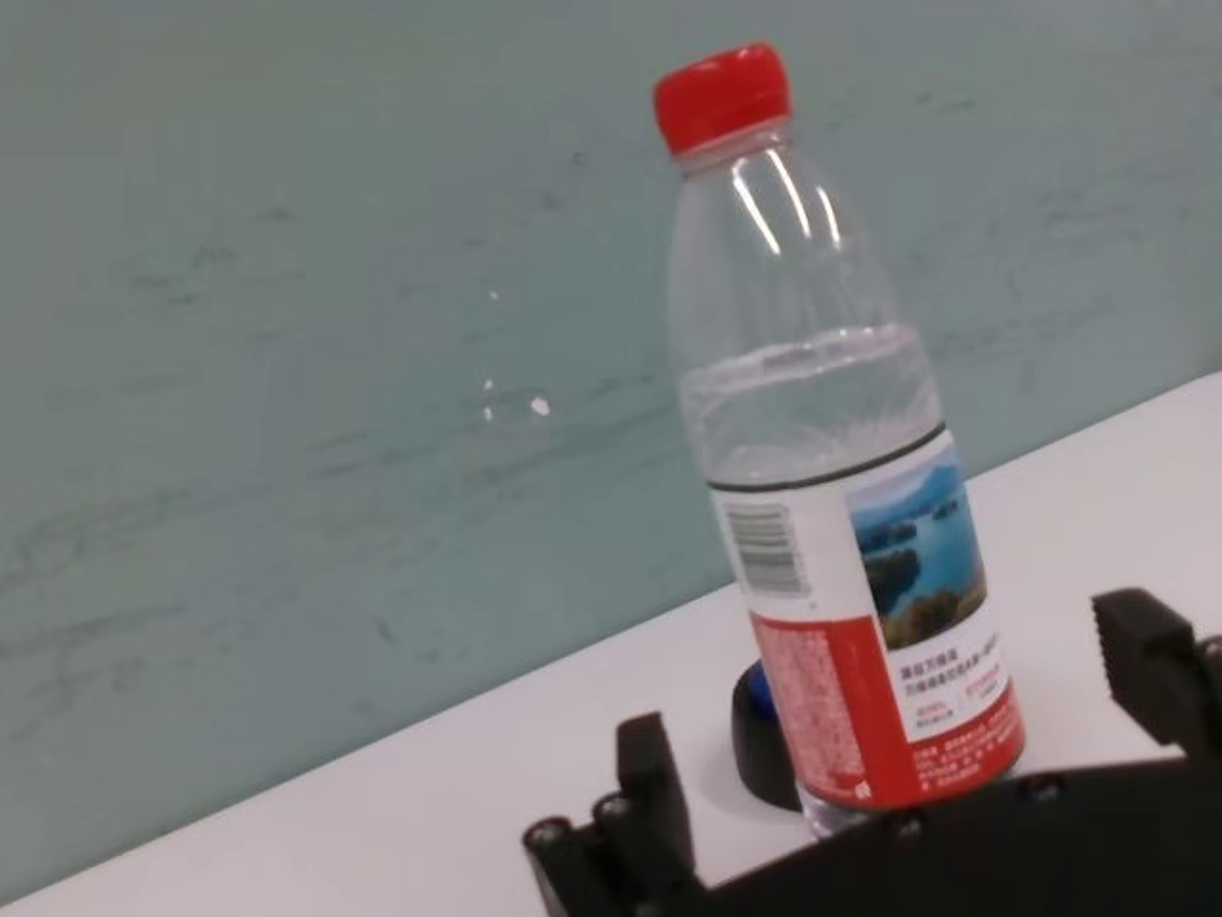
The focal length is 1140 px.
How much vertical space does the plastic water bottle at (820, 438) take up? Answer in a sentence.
It stands 22.4 cm high.

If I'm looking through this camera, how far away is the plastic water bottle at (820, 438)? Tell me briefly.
Roughly 27.5 cm.

